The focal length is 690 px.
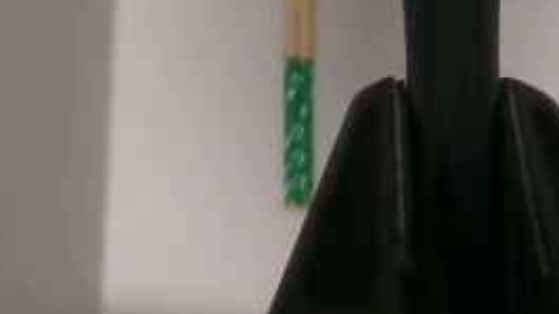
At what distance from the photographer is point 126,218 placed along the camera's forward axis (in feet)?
1.23

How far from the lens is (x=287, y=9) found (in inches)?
13.29

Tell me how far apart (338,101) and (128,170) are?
0.375ft

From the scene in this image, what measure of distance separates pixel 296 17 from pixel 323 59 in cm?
2.5

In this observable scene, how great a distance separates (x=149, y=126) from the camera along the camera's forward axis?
0.36 m

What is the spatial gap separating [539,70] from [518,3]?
3.4 cm

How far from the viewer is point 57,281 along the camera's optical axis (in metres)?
0.34

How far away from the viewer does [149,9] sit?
0.35 metres

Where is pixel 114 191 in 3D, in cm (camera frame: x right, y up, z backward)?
(-8.2, -1.7, -37.2)

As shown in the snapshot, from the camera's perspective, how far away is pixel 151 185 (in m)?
0.37

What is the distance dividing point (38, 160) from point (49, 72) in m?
0.04

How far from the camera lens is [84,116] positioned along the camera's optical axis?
0.34 m

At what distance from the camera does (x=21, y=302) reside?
0.32m

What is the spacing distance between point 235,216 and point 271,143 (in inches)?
1.69

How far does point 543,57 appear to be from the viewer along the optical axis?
31.4cm

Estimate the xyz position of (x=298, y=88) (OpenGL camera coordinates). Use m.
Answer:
(0.011, 0.034, -0.341)

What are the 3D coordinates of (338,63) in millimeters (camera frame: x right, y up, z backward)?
(30, 46, -338)

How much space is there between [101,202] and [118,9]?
0.10 m
